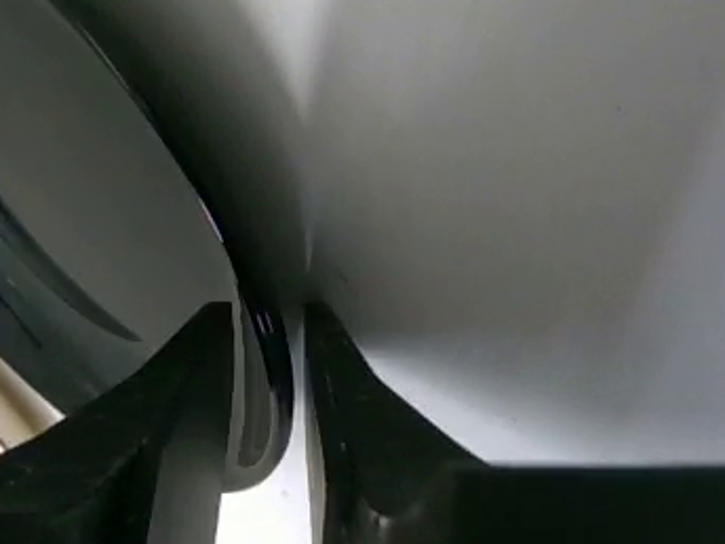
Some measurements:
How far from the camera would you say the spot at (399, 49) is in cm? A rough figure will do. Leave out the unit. 10
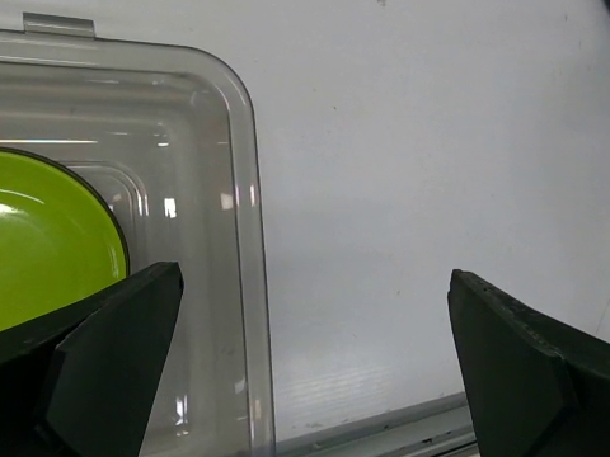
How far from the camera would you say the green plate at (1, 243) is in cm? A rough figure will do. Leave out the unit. 31
